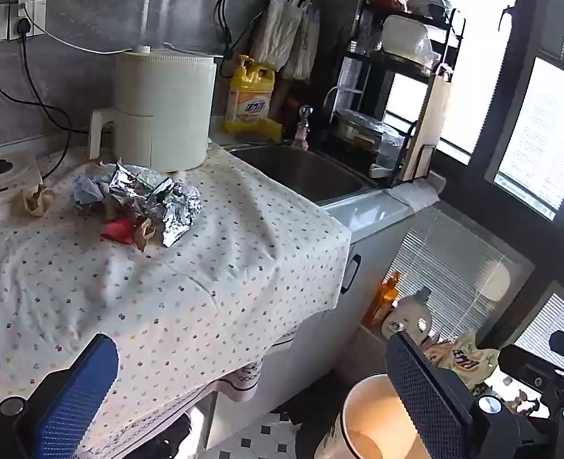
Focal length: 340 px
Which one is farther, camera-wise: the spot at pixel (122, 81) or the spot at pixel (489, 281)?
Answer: Farther: the spot at pixel (489, 281)
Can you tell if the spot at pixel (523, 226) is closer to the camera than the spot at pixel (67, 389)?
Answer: no
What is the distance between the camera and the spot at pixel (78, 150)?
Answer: It's roughly 68 cm from the lens.
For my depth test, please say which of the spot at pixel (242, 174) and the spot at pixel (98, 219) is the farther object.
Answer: the spot at pixel (242, 174)
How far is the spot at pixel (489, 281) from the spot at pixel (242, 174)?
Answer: About 86 cm, straight-line.
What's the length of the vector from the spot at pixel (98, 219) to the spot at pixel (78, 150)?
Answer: They're about 30 cm apart.
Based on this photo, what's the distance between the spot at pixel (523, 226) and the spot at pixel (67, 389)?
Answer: Around 110 cm, point to point.
